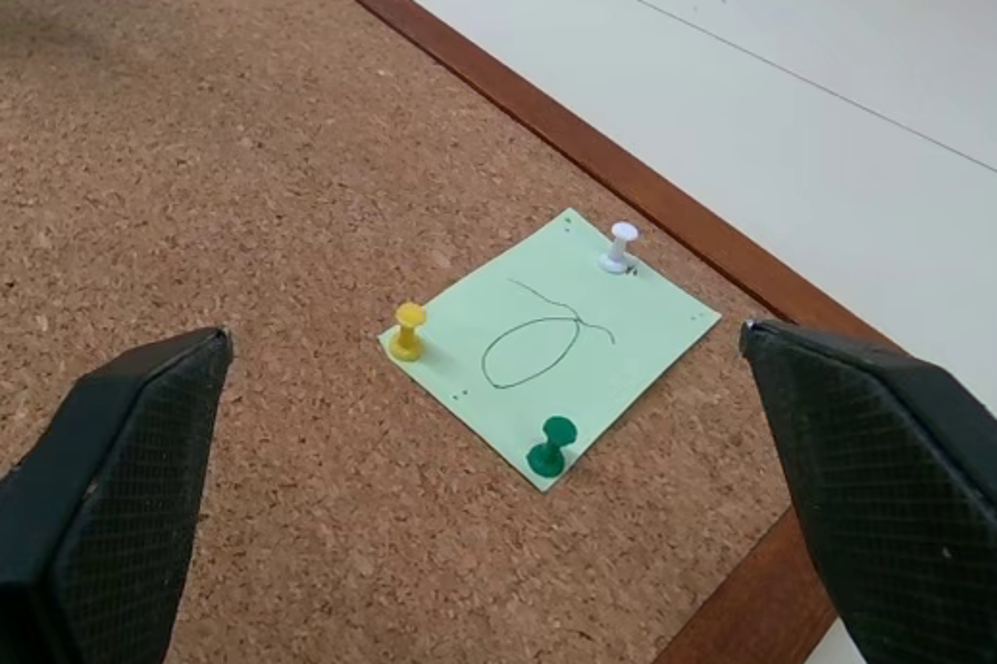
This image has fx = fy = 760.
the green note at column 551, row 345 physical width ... 4.9 centimeters.
